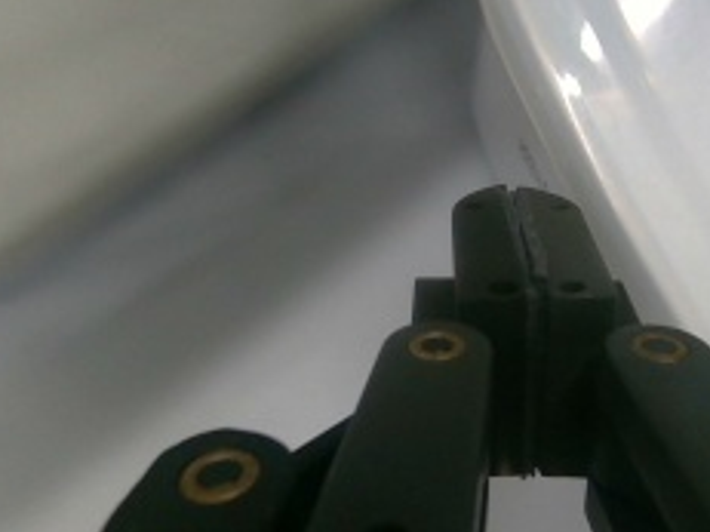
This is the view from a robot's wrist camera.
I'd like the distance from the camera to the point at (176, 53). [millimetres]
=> Estimated at 149 millimetres.
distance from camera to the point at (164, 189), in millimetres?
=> 155 millimetres, roughly.
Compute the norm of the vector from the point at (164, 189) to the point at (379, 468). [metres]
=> About 0.110 metres, straight-line.
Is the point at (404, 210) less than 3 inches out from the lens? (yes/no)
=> No
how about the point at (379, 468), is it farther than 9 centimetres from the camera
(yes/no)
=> No
